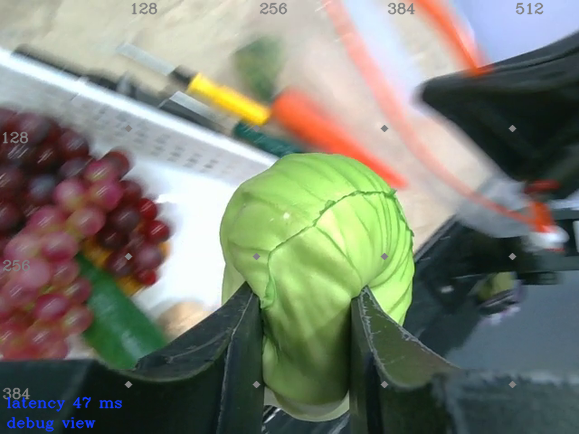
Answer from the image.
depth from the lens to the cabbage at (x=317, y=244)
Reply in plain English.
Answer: Looking through the camera, the cabbage at (x=317, y=244) is about 11.3 cm away.
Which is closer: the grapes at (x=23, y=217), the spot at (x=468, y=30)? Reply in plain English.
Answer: In the depth comparison of the grapes at (x=23, y=217) and the spot at (x=468, y=30), the closer one is the grapes at (x=23, y=217).
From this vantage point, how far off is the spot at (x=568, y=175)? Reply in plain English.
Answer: The camera sees the spot at (x=568, y=175) at a depth of 18.4 cm.
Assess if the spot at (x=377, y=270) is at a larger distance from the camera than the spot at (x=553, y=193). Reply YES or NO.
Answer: NO.
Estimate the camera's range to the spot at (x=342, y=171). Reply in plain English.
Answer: Measured from the camera, the spot at (x=342, y=171) is 13.1 cm away.
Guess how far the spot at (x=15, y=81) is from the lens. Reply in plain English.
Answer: Looking through the camera, the spot at (x=15, y=81) is about 28.2 cm away.
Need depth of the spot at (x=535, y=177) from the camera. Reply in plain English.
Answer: The camera is separated from the spot at (x=535, y=177) by 20.2 cm.
